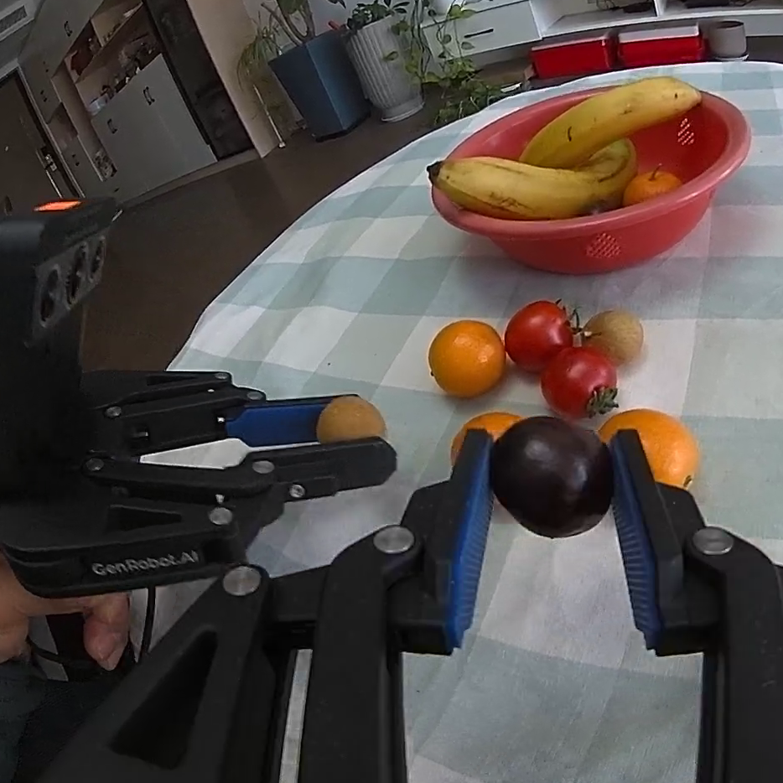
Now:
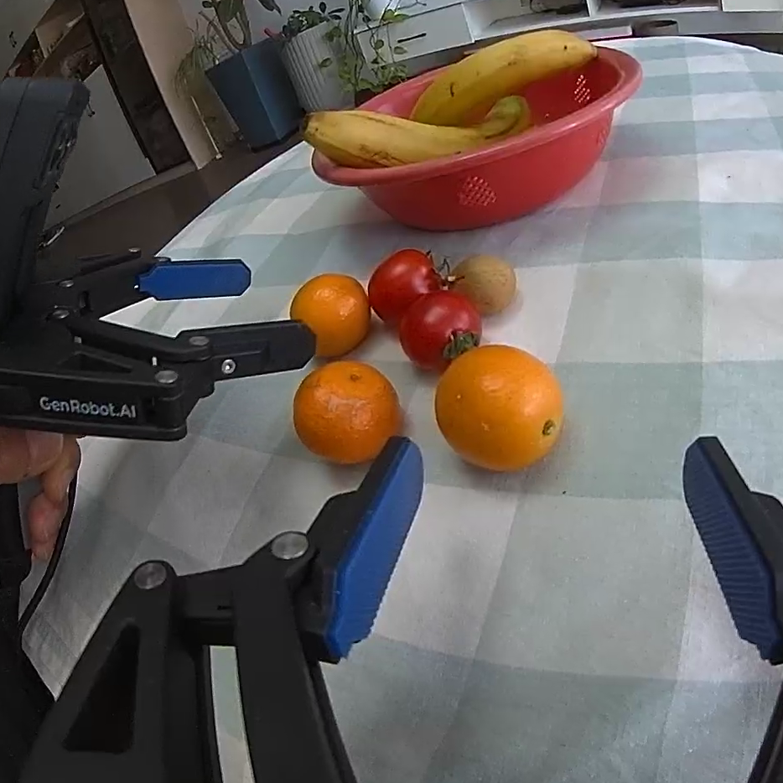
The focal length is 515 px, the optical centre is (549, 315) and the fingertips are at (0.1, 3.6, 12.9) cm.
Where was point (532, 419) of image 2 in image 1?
[676, 476]
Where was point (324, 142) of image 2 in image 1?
[453, 188]
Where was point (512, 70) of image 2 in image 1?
[628, 117]
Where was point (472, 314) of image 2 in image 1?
[609, 369]
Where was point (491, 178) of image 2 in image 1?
[618, 235]
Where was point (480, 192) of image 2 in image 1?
[607, 246]
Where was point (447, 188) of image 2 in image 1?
[576, 242]
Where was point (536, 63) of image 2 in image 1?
[649, 111]
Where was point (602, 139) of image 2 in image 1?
[713, 193]
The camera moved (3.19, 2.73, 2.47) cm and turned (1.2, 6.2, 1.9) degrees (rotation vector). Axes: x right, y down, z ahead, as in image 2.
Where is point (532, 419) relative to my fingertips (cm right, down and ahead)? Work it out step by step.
Same point in image 1: (676, 476)
Lens distortion: too large to triangulate
Depth by eye ≈ 14.1 cm
Right of the camera = (x − centre x) × depth ÷ focal length = (532 − 549) × 14.1 ÷ 515 = -0.5 cm
Down from the camera = (y − centre y) × depth ÷ focal length = (419 − 315) × 14.1 ÷ 515 = 2.8 cm
From the fingertips = (right, down, depth) − fingertips = (-0.5, 2.8, 14.1) − (0.1, 3.6, 12.9) = (-0.6, -0.8, 1.2) cm
If I closed now, would that point be between the fingertips? maybe
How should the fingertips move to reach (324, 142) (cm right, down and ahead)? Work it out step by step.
Same point in image 1: (453, 188)
Lens distortion: too large to triangulate
Depth by eye ≈ 21.8 cm
Right of the camera ≈ -10.7 cm
Down from the camera ≈ -8.2 cm
From the fingertips = (right, down, depth) − fingertips = (-10.7, -8.2, 21.8) − (0.1, 3.6, 12.9) = (-10.8, -11.8, 8.9) cm
If I closed now, would that point be between the fingertips? no
